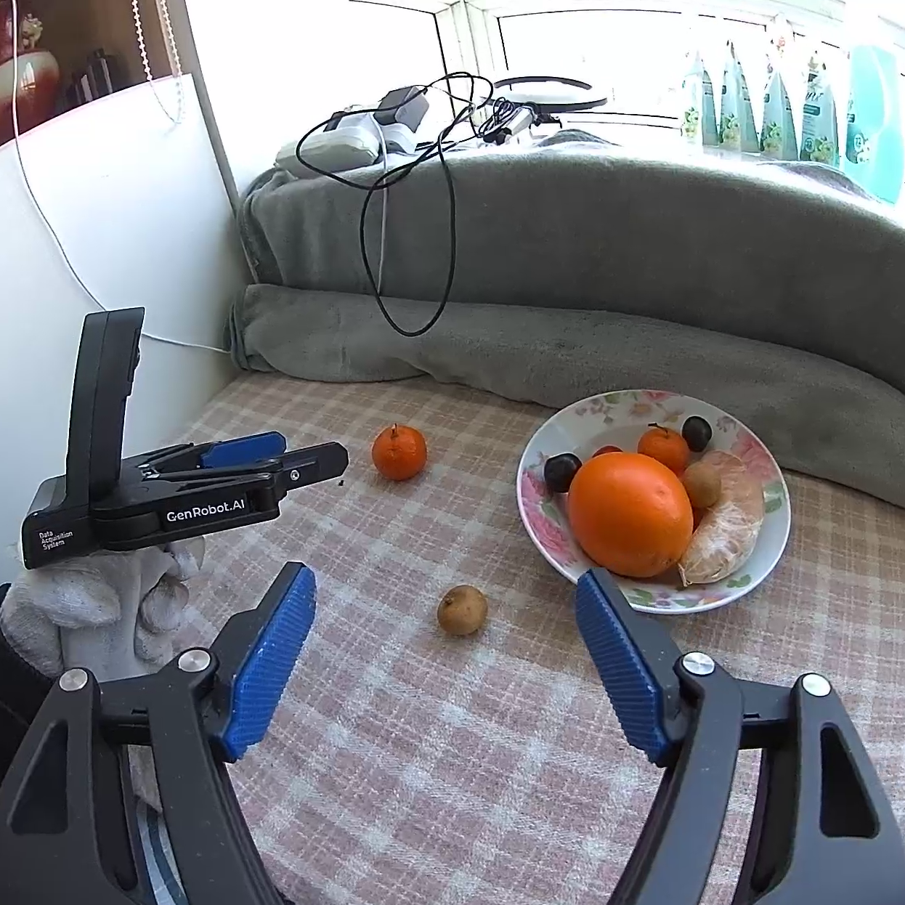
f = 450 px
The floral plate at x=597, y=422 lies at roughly 31.1 centimeters from the camera.
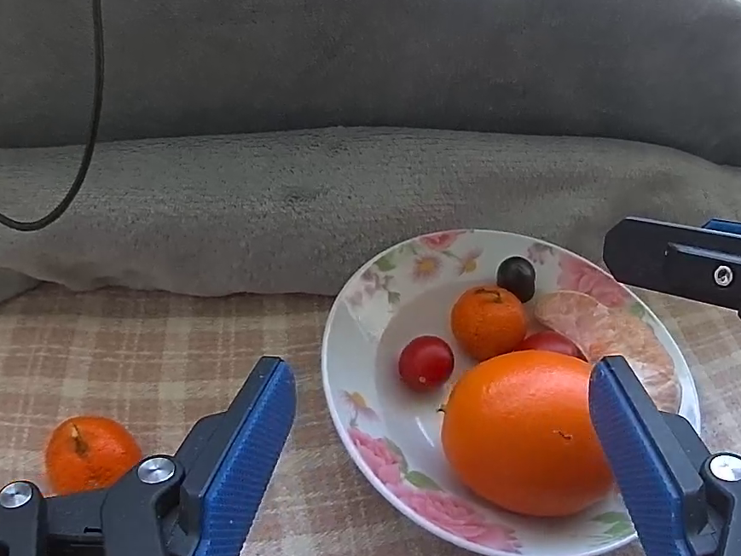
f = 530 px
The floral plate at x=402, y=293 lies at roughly 25.6 centimeters from the camera.
